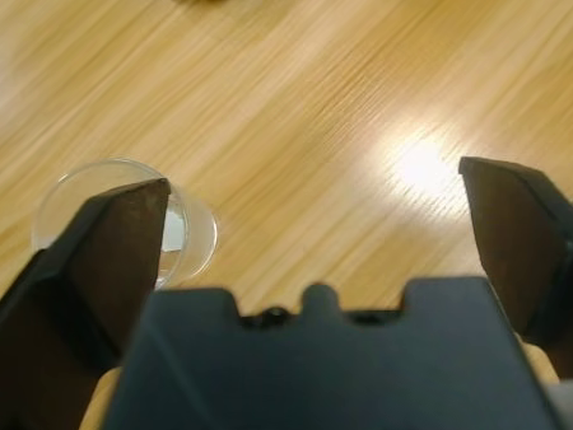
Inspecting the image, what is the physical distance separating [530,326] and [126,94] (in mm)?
281

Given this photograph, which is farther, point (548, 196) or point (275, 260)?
point (275, 260)

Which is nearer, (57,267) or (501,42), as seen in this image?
(57,267)

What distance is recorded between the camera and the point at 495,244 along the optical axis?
0.098m

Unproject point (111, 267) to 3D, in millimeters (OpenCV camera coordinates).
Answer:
(-41, 12, 91)

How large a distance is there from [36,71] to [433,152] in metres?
0.292

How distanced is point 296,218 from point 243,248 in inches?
1.68

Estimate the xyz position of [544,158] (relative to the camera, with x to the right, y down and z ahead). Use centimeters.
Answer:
(19.2, -4.2, 26.8)

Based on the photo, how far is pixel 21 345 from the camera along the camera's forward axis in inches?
2.74

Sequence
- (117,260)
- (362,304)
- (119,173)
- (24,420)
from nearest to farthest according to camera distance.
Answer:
(24,420)
(117,260)
(119,173)
(362,304)

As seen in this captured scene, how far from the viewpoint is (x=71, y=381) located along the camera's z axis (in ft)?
0.270

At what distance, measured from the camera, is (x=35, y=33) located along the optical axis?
28.0 cm

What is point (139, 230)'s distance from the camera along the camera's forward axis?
0.348ft

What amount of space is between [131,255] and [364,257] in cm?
19.2

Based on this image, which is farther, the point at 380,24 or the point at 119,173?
the point at 380,24

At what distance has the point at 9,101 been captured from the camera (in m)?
0.278

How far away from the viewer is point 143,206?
4.25 inches

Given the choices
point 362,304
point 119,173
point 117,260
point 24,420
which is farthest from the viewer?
point 362,304

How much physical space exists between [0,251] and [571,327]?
32.2cm

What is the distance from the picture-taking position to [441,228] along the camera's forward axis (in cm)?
26.7

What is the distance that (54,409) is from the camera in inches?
3.02

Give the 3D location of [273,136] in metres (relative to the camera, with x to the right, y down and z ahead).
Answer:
(-0.009, -0.057, 0.274)
